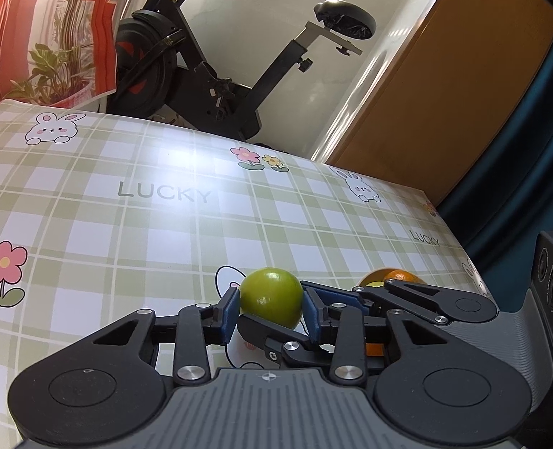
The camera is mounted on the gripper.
how far is it the plaid tablecloth at x=168, y=222 to the round green fruit at x=272, y=293
Answer in inches.
Answer:
4.6 inches.
From the camera, how far is the spot at x=454, y=114, in inches?
Answer:
18.8 inches.
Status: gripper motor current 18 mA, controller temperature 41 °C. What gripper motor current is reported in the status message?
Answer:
18 mA
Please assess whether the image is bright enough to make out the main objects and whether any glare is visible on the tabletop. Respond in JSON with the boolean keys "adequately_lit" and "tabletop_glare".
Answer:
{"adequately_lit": true, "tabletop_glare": true}
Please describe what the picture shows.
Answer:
A black gripper holds a round green fruit over a table with a checked cloth decorated with rabbits and flowers, with more fruit to the right and an exercise bike in the background.
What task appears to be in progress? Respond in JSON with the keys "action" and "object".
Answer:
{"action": "grasping", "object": "round green fruit"}
How far from the camera would you say the round green fruit at x=272, y=293 is, in inches?
Answer:
5.7 inches.
